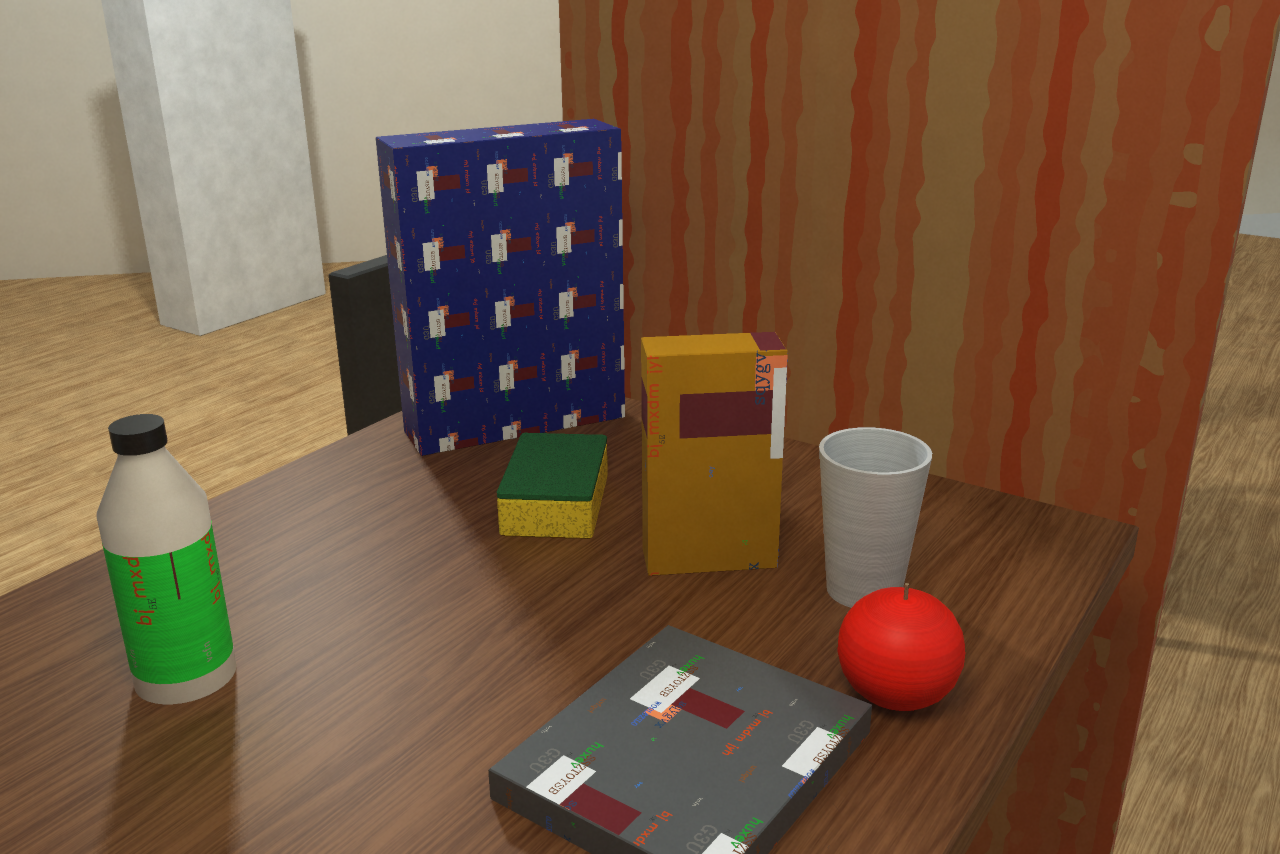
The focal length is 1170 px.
**From this vantage point, how far off is the box at (682, 753)?**
0.640 m

**Given 0.7 m, is the sponge at (553, 486) nearer the camera than that? Answer yes or no.**
no

**Camera distance of the spot at (685, 84)?**
1.164 m

**what depth is the bottle at (163, 568) at**
0.682 m

**How far does the camera sit from the spot at (535, 525)?**
0.899 m

**Tell which is farther away: the spot at (634, 553) or the spot at (390, 394).**
the spot at (390, 394)

**Tell me the distance from the viewpoint to the spot at (815, 519).**
0.928 m

**Estimate the camera's range to the spot at (1016, 185).**
1.015 m

